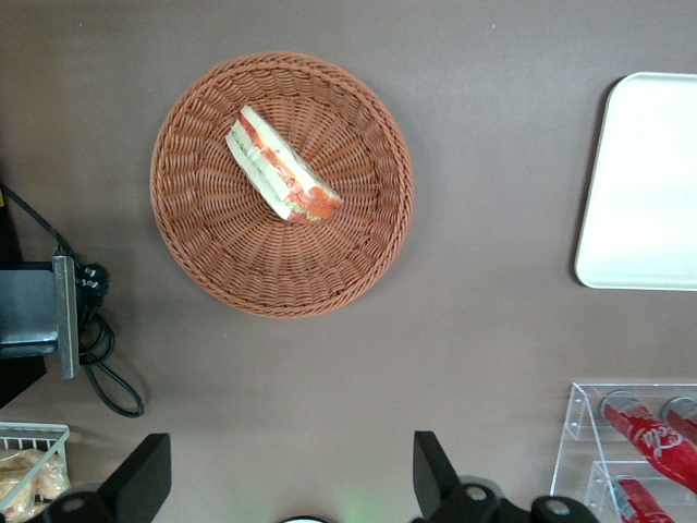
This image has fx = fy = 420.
Input: Grasp planning: width of the basket?
Options: 51 centimeters | 16 centimeters | 29 centimeters | 9 centimeters
Output: 29 centimeters
Input: Do you know how wide the sandwich is?
Options: 5 centimeters | 9 centimeters
Output: 5 centimeters
Input: In this picture, how far from the camera is the basket?
Options: 25 centimeters | 11 centimeters | 54 centimeters
Output: 54 centimeters
